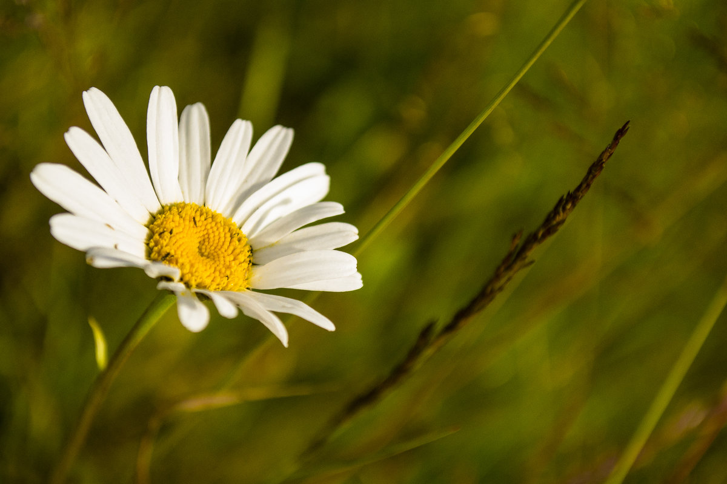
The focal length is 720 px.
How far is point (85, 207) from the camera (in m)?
0.078
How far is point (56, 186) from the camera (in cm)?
7.4
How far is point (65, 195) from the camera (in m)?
0.075
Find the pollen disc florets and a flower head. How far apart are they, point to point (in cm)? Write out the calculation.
Pollen disc florets: pixel (200, 247), depth ≈ 9.0 cm
Flower head: pixel (202, 214), depth ≈ 9.6 cm
Gap in the image plane ≈ 0.5 cm
Depth gap = 9.6 - 9.0 = 0.6 cm
Straight-line distance = sqrt(gap in the image plane^2 + depth gap^2) = sqrt(0.5^2 + 0.6^2) = 0.8 cm
